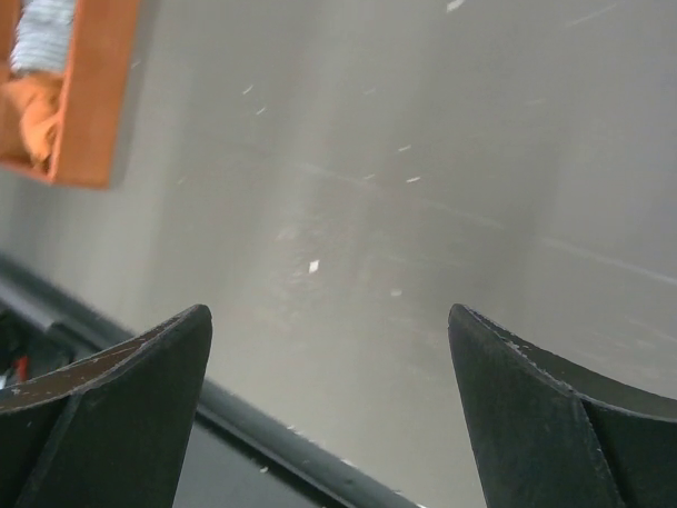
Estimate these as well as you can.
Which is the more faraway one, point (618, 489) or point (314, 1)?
Looks like point (314, 1).
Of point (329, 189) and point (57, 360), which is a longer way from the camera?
Probably point (57, 360).
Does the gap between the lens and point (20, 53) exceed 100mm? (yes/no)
Yes.
